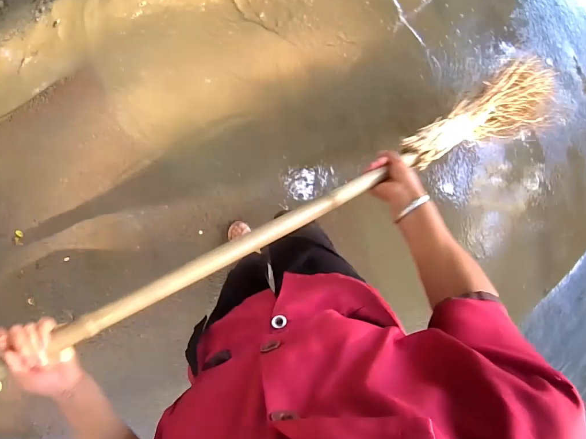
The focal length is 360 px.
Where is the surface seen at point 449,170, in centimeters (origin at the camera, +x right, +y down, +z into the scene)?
(69.3, -21.5, 144.9)

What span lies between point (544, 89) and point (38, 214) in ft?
6.619

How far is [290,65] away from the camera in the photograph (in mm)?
1278

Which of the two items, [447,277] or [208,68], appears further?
[208,68]

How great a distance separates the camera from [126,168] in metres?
1.206

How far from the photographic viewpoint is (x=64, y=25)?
1.106m

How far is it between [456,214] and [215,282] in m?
1.082

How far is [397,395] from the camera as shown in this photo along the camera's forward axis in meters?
0.215

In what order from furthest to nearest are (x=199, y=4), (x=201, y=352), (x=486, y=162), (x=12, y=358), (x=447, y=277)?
1. (x=486, y=162)
2. (x=199, y=4)
3. (x=201, y=352)
4. (x=447, y=277)
5. (x=12, y=358)

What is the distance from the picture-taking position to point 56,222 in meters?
1.193

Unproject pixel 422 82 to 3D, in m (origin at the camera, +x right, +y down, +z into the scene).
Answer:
(0.568, -0.581, 1.374)

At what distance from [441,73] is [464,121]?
800 millimetres

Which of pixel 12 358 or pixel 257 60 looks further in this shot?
pixel 257 60

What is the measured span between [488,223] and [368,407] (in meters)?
1.546

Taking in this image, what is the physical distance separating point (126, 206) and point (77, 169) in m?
0.251

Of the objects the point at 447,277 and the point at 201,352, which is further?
the point at 201,352

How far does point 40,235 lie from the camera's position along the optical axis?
1187 mm

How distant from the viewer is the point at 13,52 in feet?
3.499

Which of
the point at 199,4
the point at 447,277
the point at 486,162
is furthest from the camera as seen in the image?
the point at 486,162

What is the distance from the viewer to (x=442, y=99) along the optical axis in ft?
4.648

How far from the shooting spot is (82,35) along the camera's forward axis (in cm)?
113.1

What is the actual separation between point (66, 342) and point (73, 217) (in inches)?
42.55

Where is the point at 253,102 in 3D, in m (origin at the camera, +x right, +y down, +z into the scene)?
(-0.140, -0.432, 1.257)
